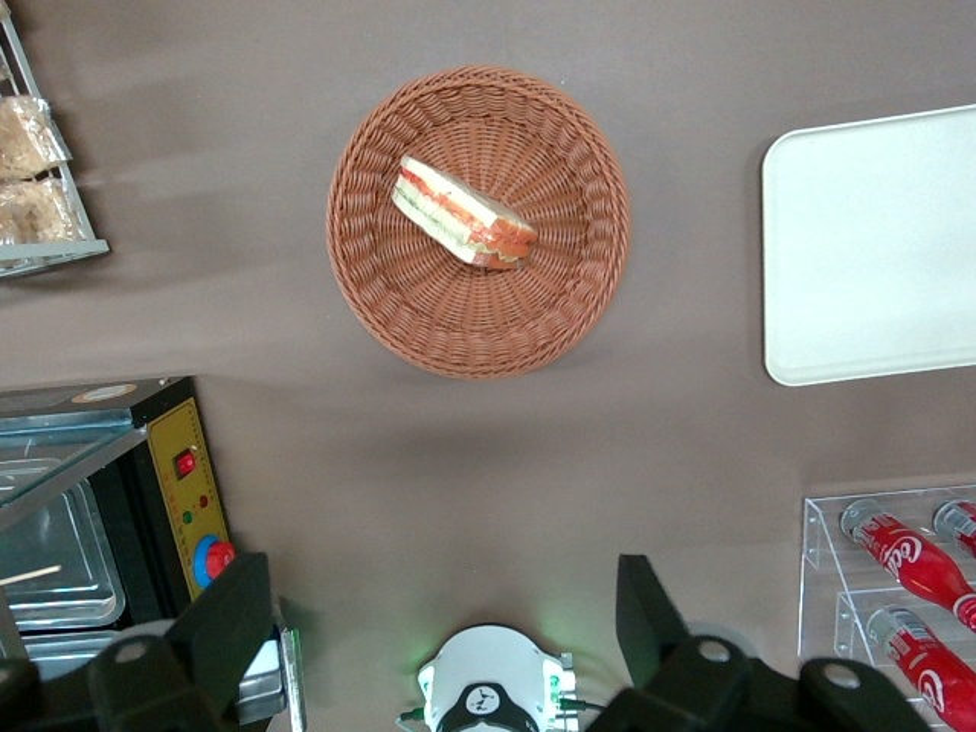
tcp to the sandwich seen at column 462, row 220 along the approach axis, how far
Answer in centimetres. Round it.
Roughly 37 cm.
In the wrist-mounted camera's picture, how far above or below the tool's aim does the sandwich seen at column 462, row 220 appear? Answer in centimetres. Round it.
Up by 12 cm.
